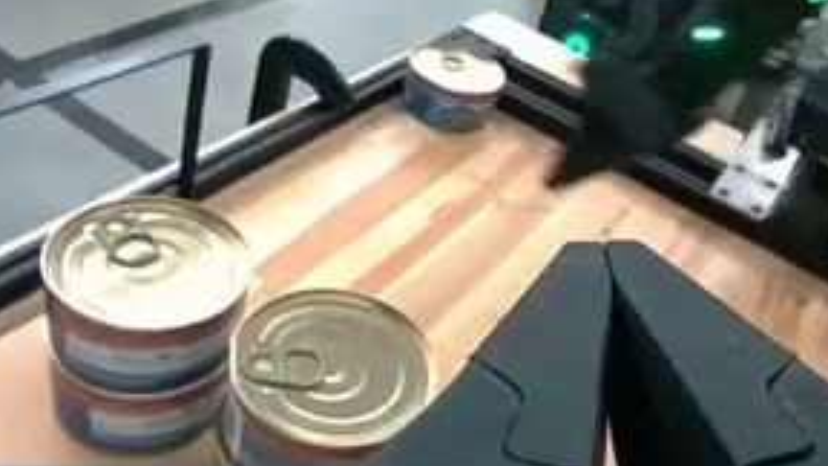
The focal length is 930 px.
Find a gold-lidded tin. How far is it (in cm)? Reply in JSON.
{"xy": [332, 372], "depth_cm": 38.7}
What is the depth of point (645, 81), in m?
0.500
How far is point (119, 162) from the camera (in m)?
2.118
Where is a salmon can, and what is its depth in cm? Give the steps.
Location: (148, 274)
Opposite edges: (47, 294), (242, 294)
Span in pixels = 242 - 47 = 195 px
Actual span ≈ 7.9 cm
Depth = focal length * actual span / span in pixels = 930 * 7.9 / 195 = 37.7 cm
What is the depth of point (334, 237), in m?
0.663
